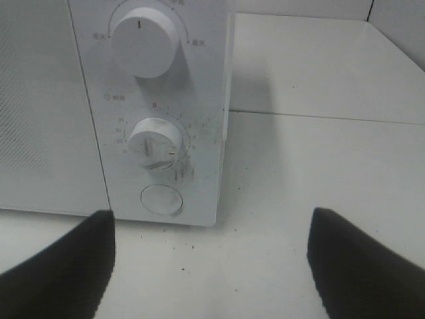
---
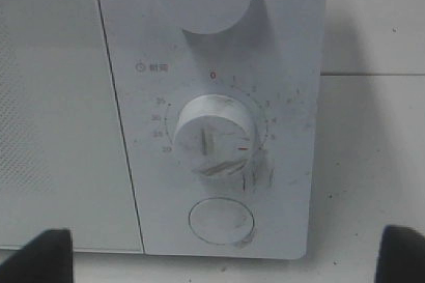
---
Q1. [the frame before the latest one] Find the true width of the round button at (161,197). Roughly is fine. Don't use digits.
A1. Four centimetres.

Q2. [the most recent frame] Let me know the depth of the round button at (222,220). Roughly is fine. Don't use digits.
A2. Twenty-eight centimetres.

